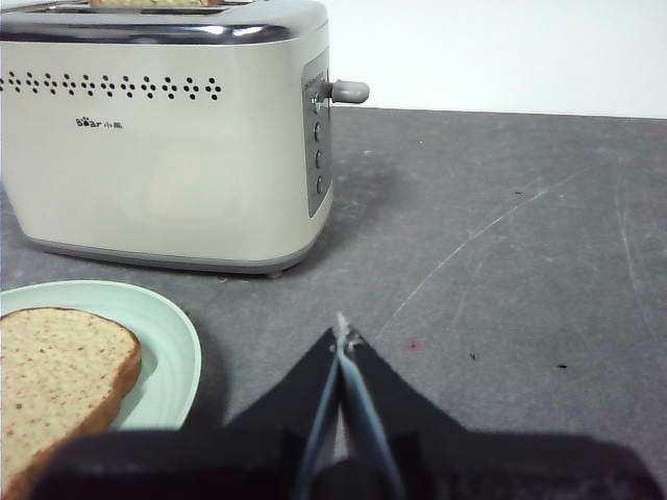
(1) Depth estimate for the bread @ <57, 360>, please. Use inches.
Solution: I'd estimate 10.4 in.
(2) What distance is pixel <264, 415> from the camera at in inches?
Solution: 3.3 in from the camera.
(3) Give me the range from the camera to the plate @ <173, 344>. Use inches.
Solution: It's roughly 11.3 in from the lens.
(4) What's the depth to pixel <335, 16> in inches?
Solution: Its depth is about 27.0 in.
